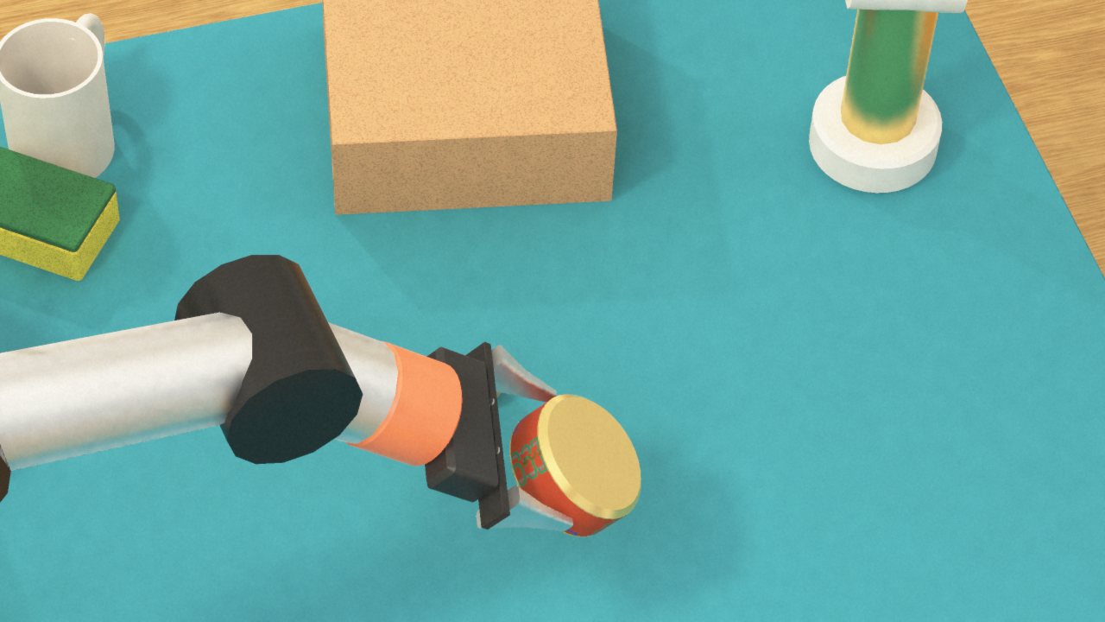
farther from camera (the surface at 53,11 vs the can seen at 577,463): the surface at 53,11
depth of the mug seen at 66,116: 2.0 m
distance camera to the surface at 252,524: 1.9 m
Euclidean the surface at 911,249–the surface at 106,240: 0.6 m
the box seen at 467,104 depth estimate: 2.0 m
